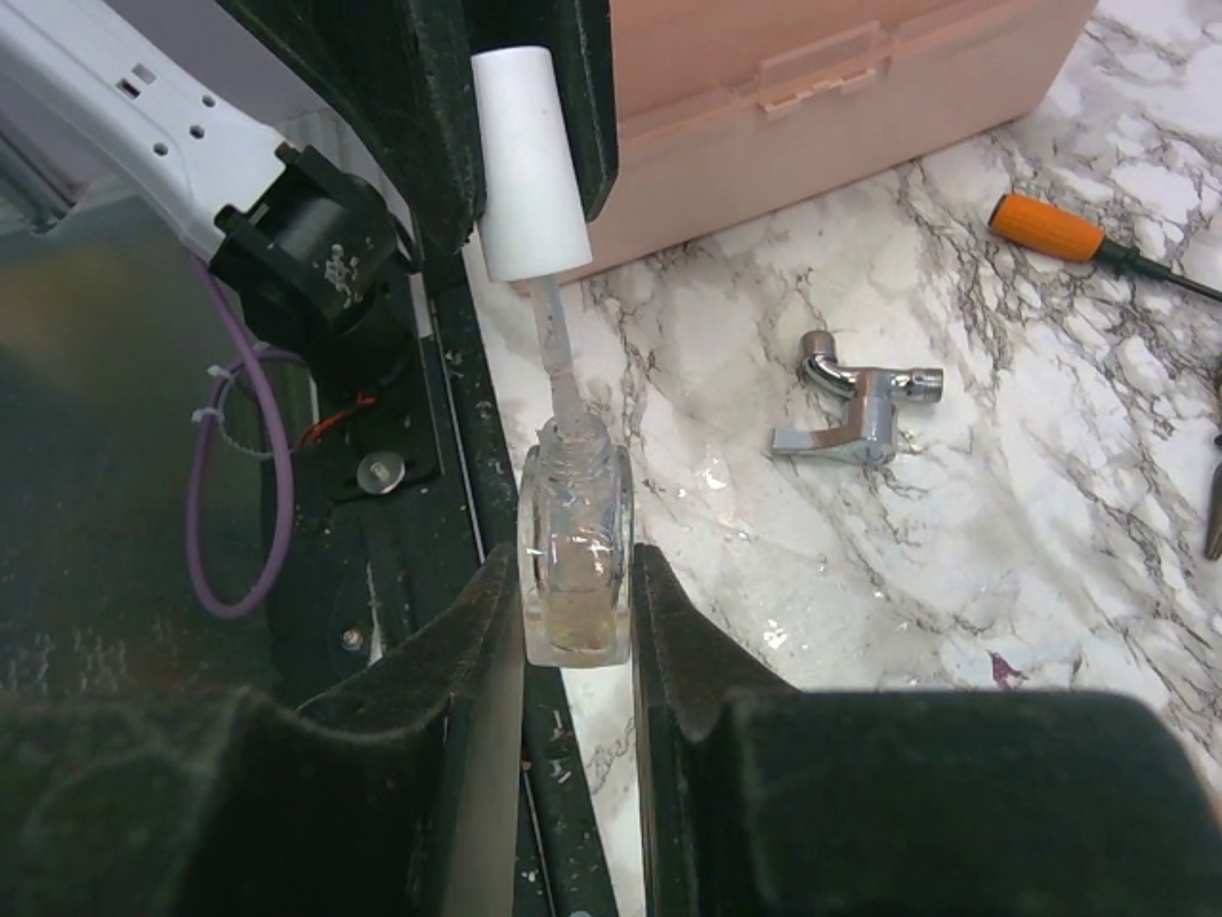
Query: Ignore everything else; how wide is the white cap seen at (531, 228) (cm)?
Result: It measures about 1.3 cm.
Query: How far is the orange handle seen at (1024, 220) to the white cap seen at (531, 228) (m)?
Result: Approximately 0.457 m.
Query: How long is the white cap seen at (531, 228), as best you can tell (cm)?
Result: It measures roughly 3.0 cm.
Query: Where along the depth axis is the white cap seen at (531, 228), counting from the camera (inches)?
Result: Its depth is about 4.2 in.
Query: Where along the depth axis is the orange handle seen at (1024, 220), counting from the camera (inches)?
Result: Looks like 18.1 in.
